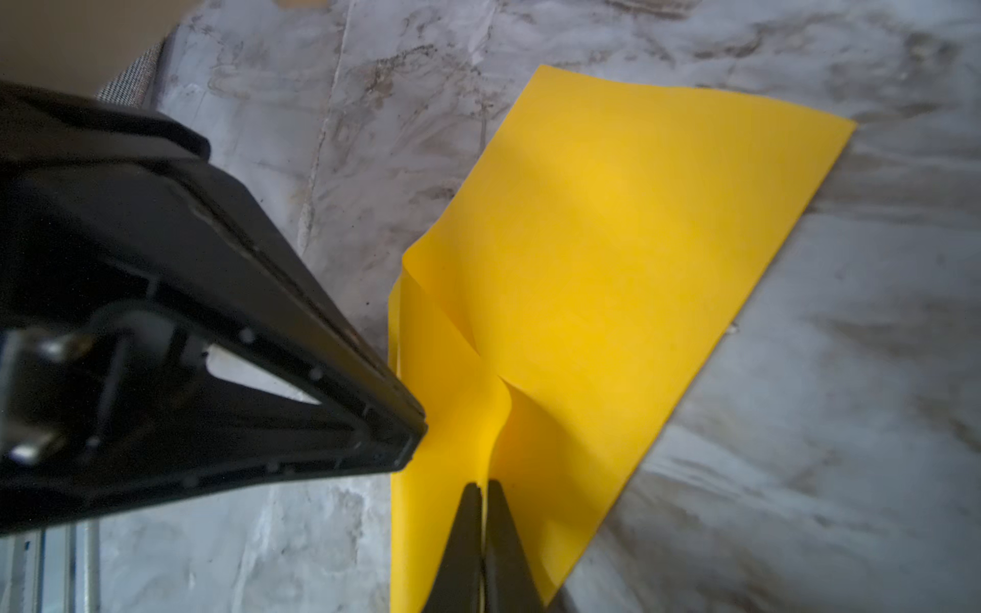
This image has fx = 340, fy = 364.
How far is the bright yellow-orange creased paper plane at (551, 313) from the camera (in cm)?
9.7
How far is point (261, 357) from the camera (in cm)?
6.7
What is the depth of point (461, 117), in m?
0.144
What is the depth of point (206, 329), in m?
0.061
